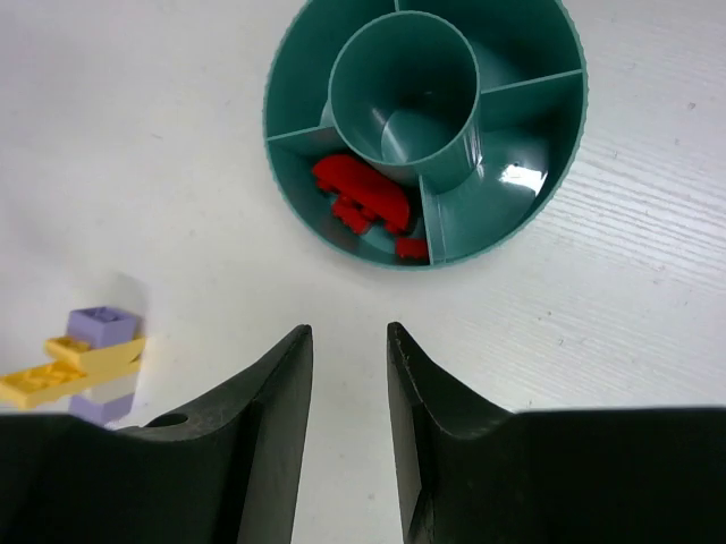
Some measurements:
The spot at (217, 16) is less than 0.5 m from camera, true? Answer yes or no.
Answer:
Yes
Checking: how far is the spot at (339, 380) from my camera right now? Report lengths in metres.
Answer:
0.319 m
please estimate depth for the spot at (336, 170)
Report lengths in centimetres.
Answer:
24.9 cm
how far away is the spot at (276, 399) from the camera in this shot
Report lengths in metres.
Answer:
0.090 m
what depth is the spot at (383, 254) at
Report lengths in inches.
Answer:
10.0 in
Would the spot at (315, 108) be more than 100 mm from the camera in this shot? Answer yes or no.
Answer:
Yes
